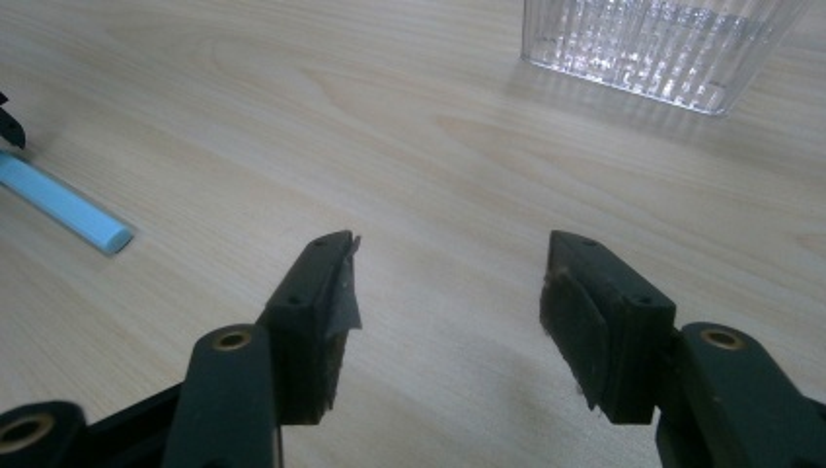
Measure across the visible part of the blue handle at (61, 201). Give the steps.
Actual size: about 1.4 cm
Edges: (51, 218), (69, 190)
Size in pixels = sqrt((69 - 51)^2 + (218 - 190)^2) = 33 px
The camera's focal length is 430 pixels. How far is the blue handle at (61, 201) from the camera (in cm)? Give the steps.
Distance from the camera = focal length * actual size / size in pixels = 430 * 1.4 / 33 = 18.2 cm
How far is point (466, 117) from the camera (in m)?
0.20
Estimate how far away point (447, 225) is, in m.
0.17
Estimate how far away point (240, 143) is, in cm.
20.7
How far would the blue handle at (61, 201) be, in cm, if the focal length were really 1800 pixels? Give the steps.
Distance from the camera = focal length * actual size / size in pixels = 1800 * 1.4 / 33 = 76.4 cm
